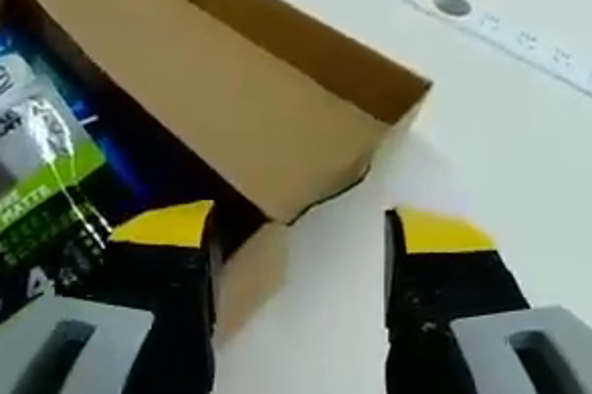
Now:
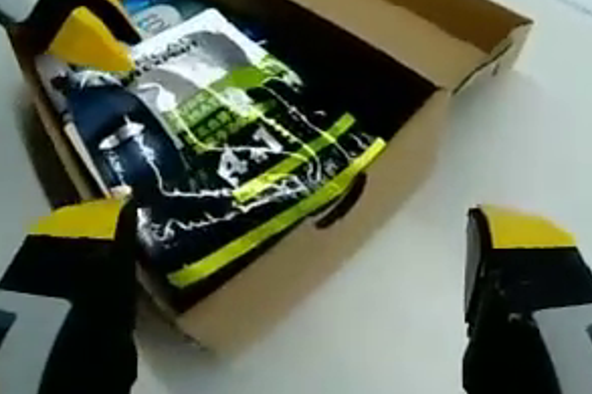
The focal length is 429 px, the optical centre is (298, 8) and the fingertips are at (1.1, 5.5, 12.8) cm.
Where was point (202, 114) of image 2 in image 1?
[15, 216]
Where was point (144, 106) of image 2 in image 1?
out of view
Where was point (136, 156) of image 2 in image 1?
out of view
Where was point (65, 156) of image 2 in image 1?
out of view
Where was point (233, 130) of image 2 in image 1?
[44, 239]
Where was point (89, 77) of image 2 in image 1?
out of view
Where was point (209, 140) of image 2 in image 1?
[18, 250]
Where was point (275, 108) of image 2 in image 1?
[88, 216]
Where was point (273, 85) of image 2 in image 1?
[87, 187]
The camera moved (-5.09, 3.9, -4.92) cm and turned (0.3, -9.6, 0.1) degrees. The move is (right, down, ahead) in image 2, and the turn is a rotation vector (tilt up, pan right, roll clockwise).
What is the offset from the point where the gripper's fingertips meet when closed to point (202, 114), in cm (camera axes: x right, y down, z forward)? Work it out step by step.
In image 1: (15, 216)
Lens distortion: too large to triangulate
Depth by eye ≈ 20.9 cm
Right of the camera ≈ -4.9 cm
Down from the camera ≈ 5.4 cm
From the fingertips = (right, down, depth) - fingertips = (-4.9, 5.4, 20.9) - (1.1, 5.5, 12.8) = (-6.0, -0.1, 8.1) cm
Would the fingertips close on that exact spot? no
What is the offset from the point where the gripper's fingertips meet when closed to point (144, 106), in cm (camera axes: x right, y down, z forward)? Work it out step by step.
In image 1: out of view, so can't triangulate
Depth by eye ≈ 21.3 cm
Right of the camera ≈ -8.2 cm
Down from the camera ≈ 5.2 cm
From the fingertips = (right, down, depth) - fingertips = (-8.2, 5.2, 21.3) - (1.1, 5.5, 12.8) = (-9.3, -0.3, 8.5) cm
Would the fingertips close on that exact spot? no
